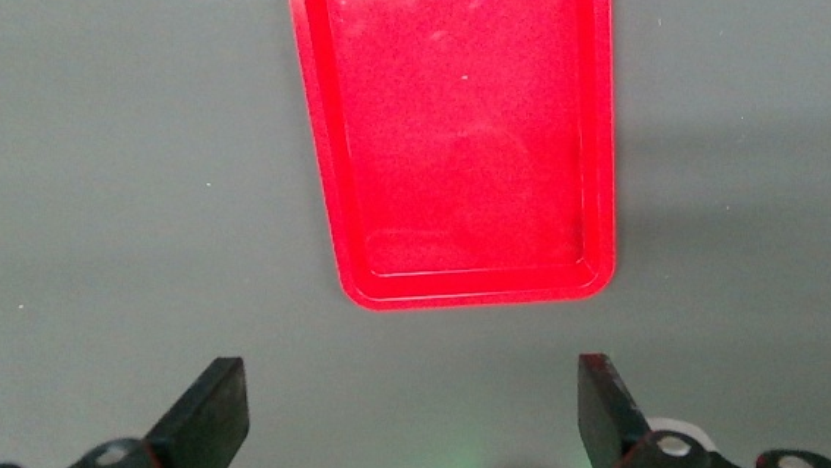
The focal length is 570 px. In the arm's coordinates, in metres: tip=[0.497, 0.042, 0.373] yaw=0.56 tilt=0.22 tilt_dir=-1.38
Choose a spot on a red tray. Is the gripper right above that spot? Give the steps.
Red tray: pixel (460, 113)
Where the gripper would land: (470, 128)
Offset right in the picture ≈ -0.009 m
Offset up in the picture ≈ 0.014 m
Picture right, in the arm's axes = (cos(yaw), sin(yaw)) = (cos(0.56), sin(0.56)) = (0.847, 0.531)
Picture up, in the arm's axes = (-sin(yaw), cos(yaw)) = (-0.531, 0.847)
Move = offset right · picture right + offset up · picture up = -0.009 · (0.847, 0.531) + 0.014 · (-0.531, 0.847) = (-0.015, 0.007) m
Target = tip + move = (0.497, 0.042) + (-0.015, 0.007) = (0.482, 0.049) m
Distance to move = √((-0.015)² + 0.007²) = 0.017 m
Lined up (within 0.02 m)? 0.017 < 0.02, so yes
